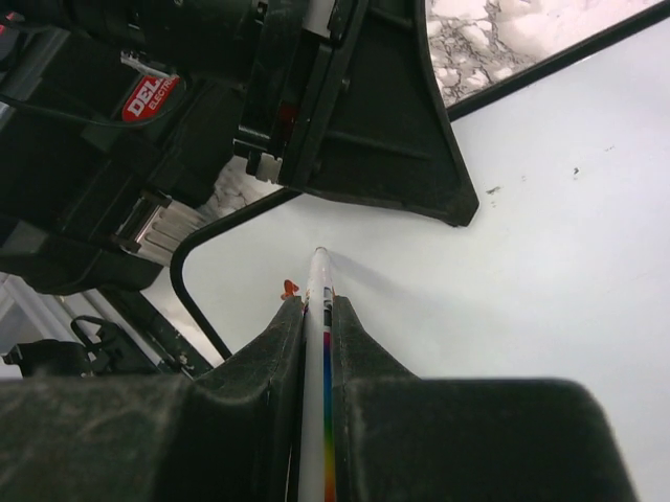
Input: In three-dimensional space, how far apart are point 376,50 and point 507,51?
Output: About 32.7 centimetres.
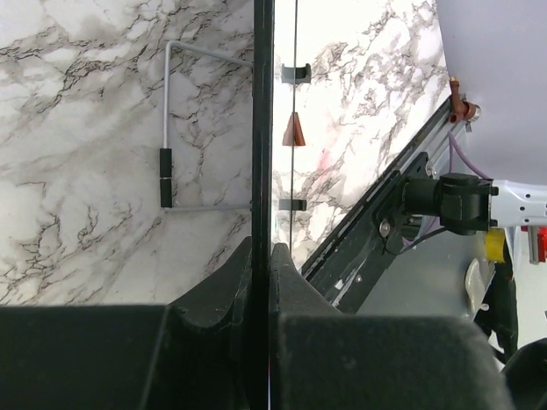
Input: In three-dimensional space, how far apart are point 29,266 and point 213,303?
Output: About 24.1 centimetres.
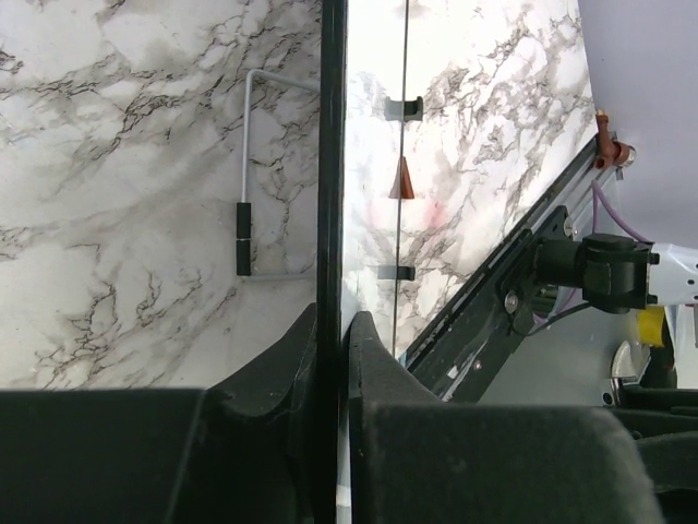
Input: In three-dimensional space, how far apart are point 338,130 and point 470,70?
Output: About 43.5 centimetres.
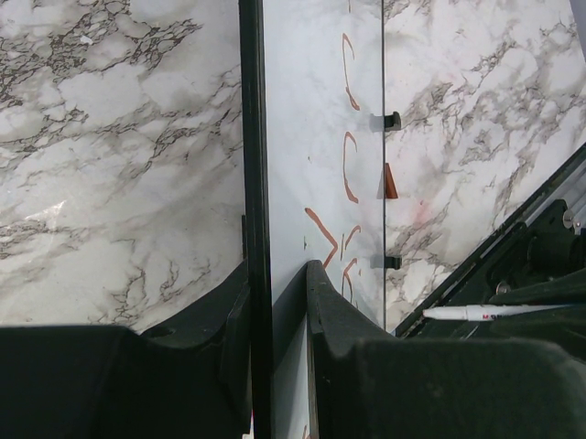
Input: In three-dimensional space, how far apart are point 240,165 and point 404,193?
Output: About 20.1 centimetres.
